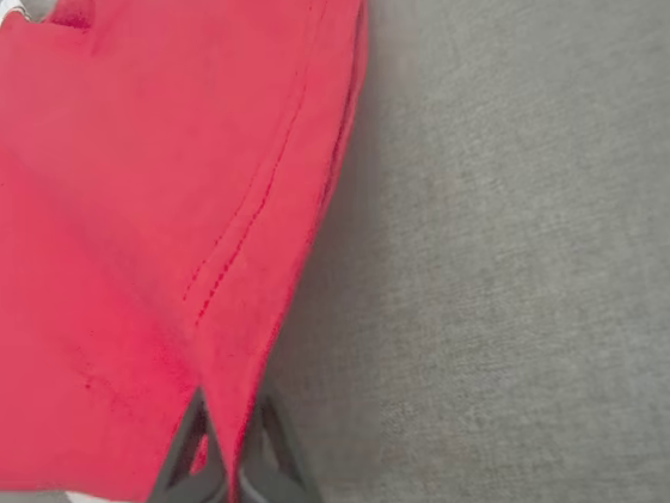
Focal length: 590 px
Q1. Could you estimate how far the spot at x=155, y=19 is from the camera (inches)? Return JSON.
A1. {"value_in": 9.9}

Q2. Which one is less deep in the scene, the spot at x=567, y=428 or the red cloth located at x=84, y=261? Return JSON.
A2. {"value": "spot at x=567, y=428"}

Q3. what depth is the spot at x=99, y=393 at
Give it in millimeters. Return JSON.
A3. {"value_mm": 177}

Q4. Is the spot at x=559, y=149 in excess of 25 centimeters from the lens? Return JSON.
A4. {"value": false}

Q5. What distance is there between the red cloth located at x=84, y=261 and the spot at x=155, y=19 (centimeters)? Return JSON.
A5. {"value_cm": 11.1}

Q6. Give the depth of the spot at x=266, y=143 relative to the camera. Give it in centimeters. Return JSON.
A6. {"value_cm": 18.1}

